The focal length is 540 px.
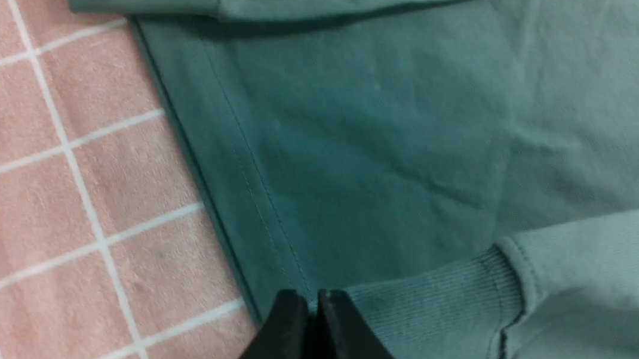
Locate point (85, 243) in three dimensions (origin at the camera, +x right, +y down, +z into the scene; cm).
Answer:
(-9.0, 2.5, 20.4)

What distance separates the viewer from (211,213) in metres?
0.211

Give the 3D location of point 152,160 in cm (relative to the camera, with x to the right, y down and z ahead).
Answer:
(-6.6, -0.7, 21.2)

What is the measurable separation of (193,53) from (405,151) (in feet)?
0.313

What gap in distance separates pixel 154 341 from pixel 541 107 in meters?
0.182

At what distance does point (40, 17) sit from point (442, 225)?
0.182 metres

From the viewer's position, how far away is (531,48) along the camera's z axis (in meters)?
0.232

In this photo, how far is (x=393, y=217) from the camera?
0.218 m

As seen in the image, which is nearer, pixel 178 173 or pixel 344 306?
pixel 344 306

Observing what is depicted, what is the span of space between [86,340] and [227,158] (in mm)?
87

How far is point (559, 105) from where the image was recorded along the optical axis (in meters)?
0.231

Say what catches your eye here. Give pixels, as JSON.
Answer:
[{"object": "cuff", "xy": [429, 312]}]

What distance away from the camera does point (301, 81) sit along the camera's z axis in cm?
22.4

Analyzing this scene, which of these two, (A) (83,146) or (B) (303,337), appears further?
(A) (83,146)

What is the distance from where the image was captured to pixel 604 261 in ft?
0.647

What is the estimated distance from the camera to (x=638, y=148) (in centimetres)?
22.6

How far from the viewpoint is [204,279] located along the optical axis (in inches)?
8.15

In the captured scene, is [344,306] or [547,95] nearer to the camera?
[344,306]
